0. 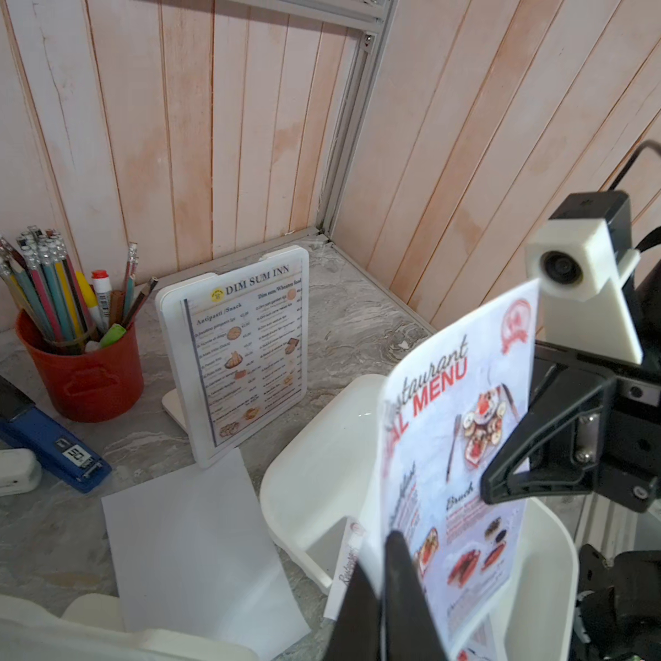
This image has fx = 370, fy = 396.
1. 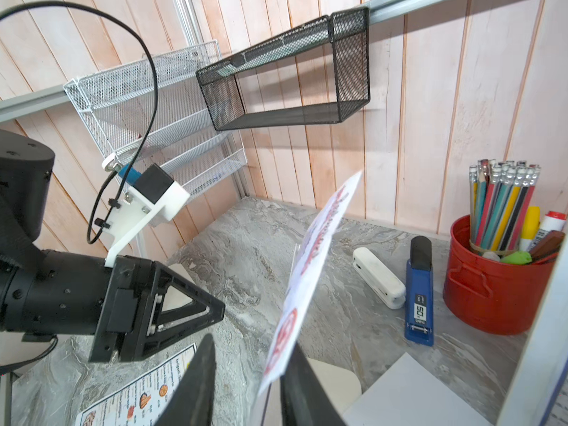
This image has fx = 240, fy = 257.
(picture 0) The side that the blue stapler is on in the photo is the left.
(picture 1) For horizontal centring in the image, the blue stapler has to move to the left.
